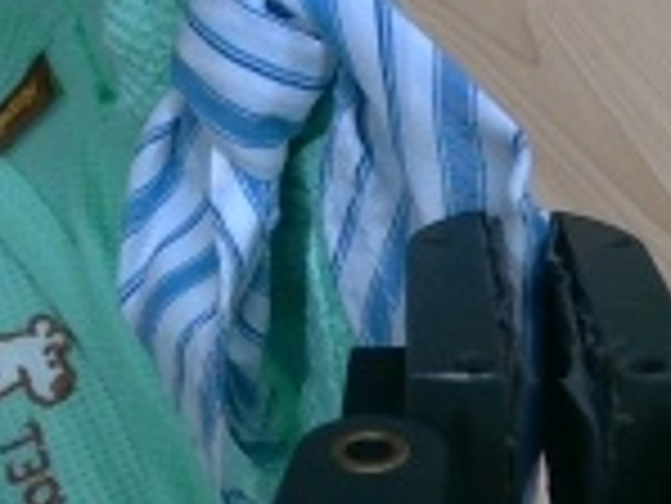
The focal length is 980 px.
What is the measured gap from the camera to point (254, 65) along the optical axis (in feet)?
0.32

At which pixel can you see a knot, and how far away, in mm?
(258, 6), 98 mm

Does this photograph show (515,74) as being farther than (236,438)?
Yes

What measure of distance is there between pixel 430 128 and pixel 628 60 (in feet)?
0.68

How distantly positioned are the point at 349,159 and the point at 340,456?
0.04 meters

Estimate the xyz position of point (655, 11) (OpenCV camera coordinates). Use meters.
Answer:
(0.096, -0.072, 0.283)

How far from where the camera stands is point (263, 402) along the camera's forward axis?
11.6cm

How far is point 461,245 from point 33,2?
121 mm

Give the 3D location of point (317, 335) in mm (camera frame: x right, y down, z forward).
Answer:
(-2, 9, 108)

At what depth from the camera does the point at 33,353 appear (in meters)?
0.23

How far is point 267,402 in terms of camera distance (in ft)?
0.38

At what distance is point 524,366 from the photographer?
0.289 ft

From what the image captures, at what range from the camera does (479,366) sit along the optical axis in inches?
2.89

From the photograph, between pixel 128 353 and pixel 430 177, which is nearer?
pixel 430 177

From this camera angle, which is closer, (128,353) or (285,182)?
(285,182)

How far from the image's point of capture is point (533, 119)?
26.6cm

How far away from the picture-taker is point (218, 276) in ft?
0.34

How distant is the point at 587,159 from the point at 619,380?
0.20 metres
